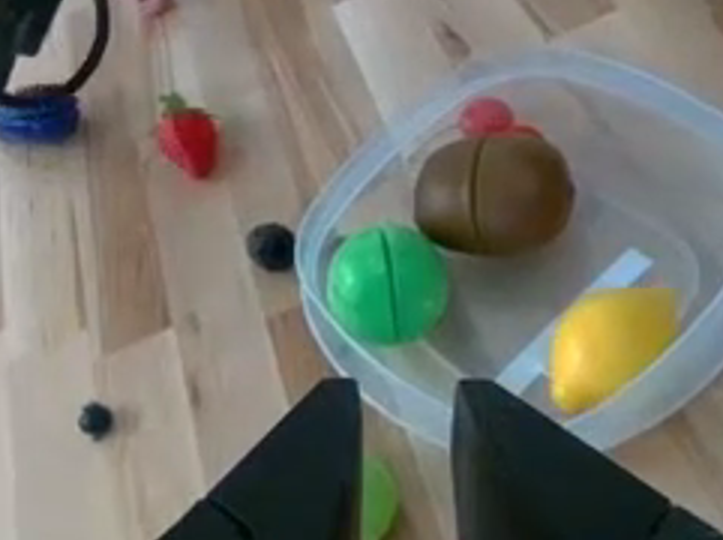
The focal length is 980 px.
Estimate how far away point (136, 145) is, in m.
0.55
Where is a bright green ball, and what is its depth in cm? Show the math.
Position in the image: (388, 283)
Opposite edges: (325, 285), (448, 285)
Size in pixels = 448 − 325 = 123 px
Actual size ≈ 4.9 cm
Depth = focal length × actual size ÷ size in pixels = 980 × 4.9 ÷ 123 = 39.0 cm
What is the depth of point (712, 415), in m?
0.35
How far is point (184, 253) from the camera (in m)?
0.49
